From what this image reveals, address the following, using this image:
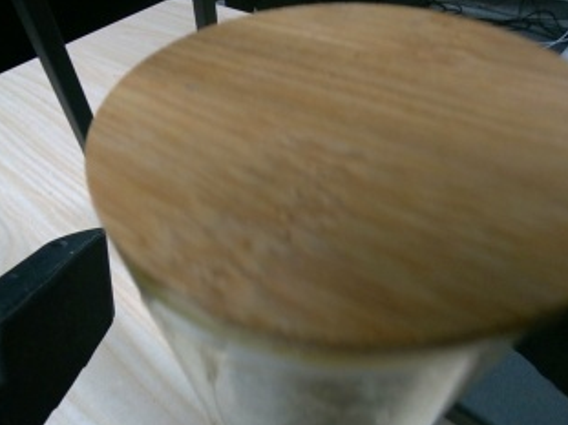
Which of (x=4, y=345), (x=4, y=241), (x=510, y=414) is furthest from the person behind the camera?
(x=4, y=241)

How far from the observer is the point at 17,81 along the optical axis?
1.176ft

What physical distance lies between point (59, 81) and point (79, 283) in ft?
0.47

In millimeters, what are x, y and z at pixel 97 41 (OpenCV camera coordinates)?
(-199, -183, 412)

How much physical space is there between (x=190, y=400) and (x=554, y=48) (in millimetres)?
1958

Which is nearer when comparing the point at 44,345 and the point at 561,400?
the point at 44,345

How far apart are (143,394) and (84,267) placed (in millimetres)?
128

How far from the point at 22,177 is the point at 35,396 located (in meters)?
0.26

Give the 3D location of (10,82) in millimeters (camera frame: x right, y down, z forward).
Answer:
(-257, -122, 357)

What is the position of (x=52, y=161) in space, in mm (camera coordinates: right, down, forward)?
(-171, -38, 282)

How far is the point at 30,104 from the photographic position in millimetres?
332

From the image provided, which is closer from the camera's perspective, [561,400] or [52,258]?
[52,258]

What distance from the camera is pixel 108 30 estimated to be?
0.43 m

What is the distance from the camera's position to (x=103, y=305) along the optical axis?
7.9 centimetres

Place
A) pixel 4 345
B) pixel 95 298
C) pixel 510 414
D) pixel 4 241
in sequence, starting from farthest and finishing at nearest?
pixel 4 241 → pixel 510 414 → pixel 95 298 → pixel 4 345

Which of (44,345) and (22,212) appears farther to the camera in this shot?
(22,212)

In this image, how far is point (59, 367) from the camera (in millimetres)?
67

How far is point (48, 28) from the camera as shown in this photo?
0.525ft

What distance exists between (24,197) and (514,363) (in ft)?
0.97

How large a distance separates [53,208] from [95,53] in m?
0.22

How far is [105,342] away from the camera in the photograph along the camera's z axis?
0.626 feet

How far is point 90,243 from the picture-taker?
7.3 cm

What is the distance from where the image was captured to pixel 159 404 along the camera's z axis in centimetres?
17.2
